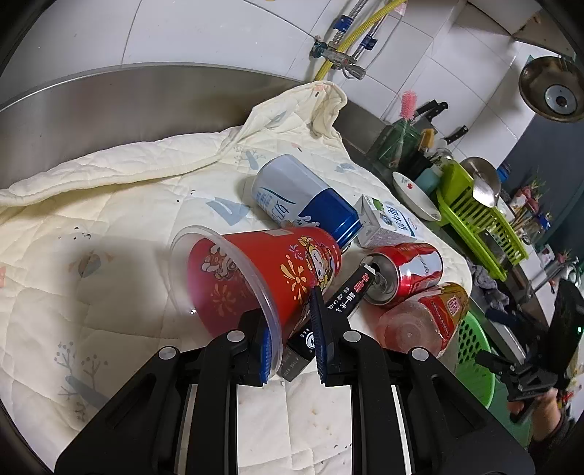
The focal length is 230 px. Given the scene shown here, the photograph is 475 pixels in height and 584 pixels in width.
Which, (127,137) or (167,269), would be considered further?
(127,137)

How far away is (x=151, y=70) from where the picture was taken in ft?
0.493

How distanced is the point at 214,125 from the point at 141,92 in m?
0.142

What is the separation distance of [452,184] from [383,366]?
64.5 cm

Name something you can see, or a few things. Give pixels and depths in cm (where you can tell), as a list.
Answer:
- red cup (255, 270): 9.1 cm
- yellow hose (351, 40)
- lime green dish rack (473, 222): 50.2 cm
- black box (351, 289): 16.6 cm
- stainless steel counter (110, 105)
- white dish (416, 194): 59.3 cm

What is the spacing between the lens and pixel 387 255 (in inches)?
8.01

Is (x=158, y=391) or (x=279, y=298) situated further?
(x=279, y=298)

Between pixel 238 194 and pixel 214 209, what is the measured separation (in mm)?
42

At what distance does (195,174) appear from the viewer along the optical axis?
0.235 m

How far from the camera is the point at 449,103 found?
595 millimetres

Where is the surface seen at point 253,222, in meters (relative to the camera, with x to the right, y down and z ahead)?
(-0.042, -0.014, 0.230)

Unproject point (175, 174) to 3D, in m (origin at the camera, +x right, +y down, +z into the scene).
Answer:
(-0.127, -0.066, 0.211)

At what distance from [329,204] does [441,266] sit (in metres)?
0.167

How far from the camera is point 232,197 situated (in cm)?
23.9

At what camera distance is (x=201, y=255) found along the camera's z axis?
127 mm

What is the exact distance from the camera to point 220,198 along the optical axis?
23.1cm

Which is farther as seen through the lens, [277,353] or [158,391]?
[277,353]

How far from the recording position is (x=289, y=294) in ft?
0.338
